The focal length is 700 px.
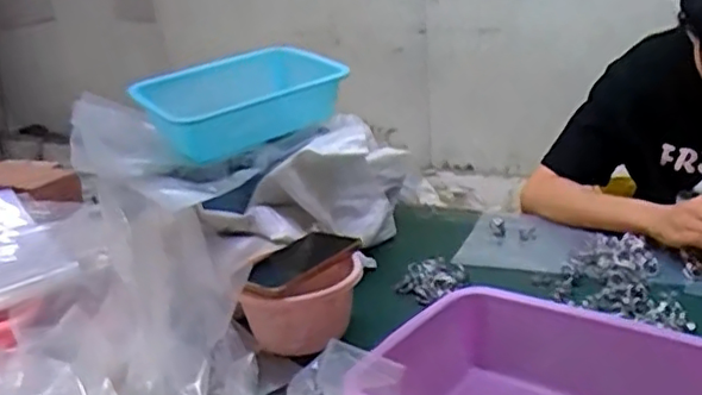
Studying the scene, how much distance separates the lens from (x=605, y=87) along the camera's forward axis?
1.046 m

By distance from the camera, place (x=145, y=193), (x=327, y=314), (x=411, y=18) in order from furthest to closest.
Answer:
(x=411, y=18) > (x=145, y=193) > (x=327, y=314)

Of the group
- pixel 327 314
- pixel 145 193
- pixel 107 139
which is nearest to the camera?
pixel 327 314

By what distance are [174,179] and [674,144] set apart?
722mm

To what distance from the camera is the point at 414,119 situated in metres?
2.035

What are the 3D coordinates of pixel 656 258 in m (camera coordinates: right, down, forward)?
(0.383, 0.077, 0.878)

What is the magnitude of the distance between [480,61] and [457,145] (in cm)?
25.4

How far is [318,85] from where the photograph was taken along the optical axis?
893 mm

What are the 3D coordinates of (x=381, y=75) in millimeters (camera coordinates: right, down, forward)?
(84, -337, 1936)

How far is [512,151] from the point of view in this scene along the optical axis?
1.956 m

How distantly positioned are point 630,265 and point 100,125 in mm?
705

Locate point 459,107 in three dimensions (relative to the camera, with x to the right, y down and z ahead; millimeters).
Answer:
(302, -249, 1940)

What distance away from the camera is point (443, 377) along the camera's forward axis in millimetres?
669

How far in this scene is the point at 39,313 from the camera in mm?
744

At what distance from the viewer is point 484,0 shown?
1.747 metres

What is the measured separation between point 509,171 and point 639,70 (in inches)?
38.27

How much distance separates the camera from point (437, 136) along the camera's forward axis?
2.027 meters

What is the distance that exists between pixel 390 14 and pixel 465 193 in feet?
1.664

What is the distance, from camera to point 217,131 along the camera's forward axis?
2.906ft

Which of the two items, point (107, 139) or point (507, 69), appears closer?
point (107, 139)

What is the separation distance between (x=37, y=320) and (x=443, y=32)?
1358mm

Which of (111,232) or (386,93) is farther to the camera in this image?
(386,93)
